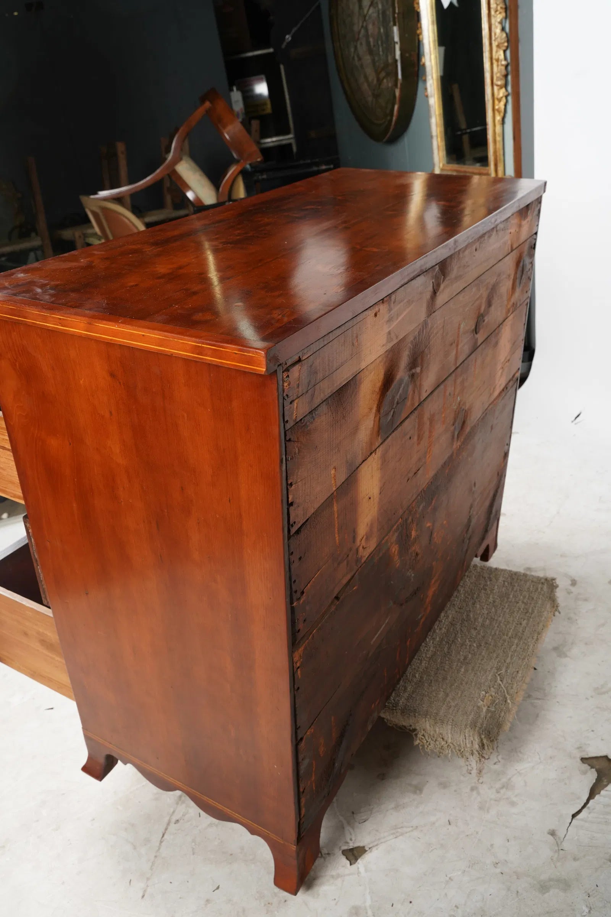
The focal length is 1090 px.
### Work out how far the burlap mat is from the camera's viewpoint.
Around 8.1 ft

